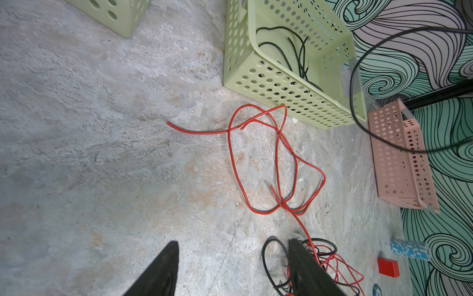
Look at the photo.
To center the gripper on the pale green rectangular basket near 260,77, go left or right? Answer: Right.
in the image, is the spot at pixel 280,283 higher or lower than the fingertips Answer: Lower.
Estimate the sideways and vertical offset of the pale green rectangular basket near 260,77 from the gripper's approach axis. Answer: 0.036 m to the right, 0.070 m up.
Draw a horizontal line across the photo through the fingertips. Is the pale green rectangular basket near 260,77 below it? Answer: No.
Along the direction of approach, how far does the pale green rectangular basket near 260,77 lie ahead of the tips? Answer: 0.175 m.
